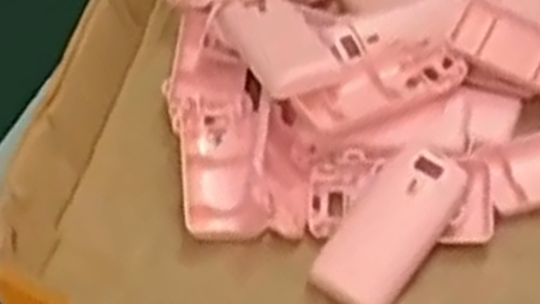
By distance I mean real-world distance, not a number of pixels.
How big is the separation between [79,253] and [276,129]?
0.129m

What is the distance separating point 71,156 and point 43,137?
0.028 metres

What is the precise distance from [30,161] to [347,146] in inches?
6.75

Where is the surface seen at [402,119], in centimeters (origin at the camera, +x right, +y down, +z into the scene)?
(7.1, -1.8, 60.0)

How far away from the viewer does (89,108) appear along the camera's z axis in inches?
24.88

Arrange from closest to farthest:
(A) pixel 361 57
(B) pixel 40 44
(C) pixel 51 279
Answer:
(C) pixel 51 279 → (A) pixel 361 57 → (B) pixel 40 44

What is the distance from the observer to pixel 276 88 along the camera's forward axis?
593mm

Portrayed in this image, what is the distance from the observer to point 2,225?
0.545 meters

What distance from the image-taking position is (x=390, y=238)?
0.552 m

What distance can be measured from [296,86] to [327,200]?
0.064 m

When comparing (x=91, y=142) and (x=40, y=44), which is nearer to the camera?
(x=91, y=142)

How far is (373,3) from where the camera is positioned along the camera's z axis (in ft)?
2.193

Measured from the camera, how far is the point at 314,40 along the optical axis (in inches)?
24.38

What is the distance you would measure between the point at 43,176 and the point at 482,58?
253 millimetres

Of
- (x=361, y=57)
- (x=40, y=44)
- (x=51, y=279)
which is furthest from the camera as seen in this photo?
(x=40, y=44)

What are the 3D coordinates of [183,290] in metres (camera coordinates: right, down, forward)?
(-0.045, 0.072, 0.564)

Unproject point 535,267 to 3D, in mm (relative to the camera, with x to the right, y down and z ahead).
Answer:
(132, 58, 558)

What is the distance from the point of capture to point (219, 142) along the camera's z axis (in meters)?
0.620

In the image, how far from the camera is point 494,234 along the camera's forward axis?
0.558 meters

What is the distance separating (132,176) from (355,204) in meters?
0.133

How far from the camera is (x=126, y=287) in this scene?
56.2 cm

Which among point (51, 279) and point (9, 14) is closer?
point (51, 279)
